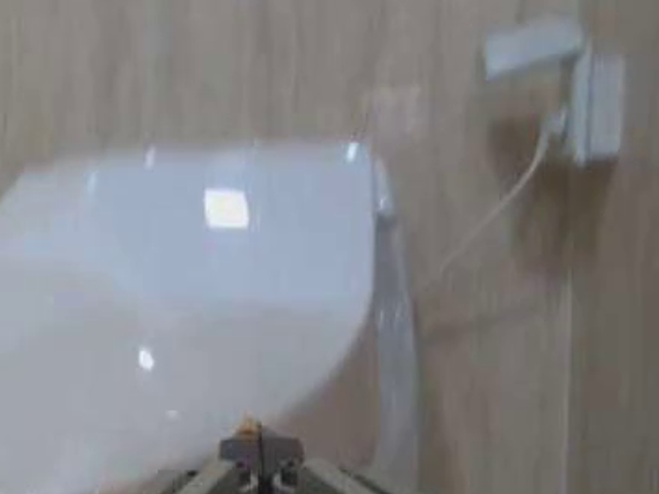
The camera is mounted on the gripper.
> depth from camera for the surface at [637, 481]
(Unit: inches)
26.6 inches from the camera.
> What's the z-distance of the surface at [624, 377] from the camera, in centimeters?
The depth is 71.0 centimeters.
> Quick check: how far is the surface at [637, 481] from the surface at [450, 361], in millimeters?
roughly 263 millimeters
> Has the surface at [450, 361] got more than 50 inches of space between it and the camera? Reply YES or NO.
NO
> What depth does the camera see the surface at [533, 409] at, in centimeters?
It's about 86.5 centimeters away.
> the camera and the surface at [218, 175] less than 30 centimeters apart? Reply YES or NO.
NO
